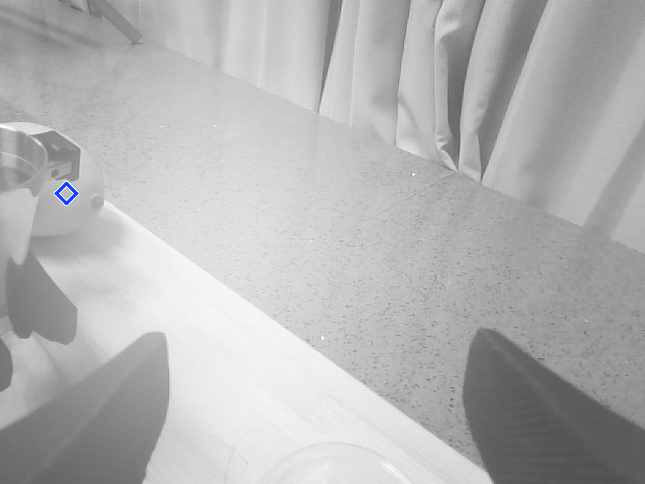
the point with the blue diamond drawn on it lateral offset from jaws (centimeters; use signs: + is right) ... -13.9
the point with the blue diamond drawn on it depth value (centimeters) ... 27.0
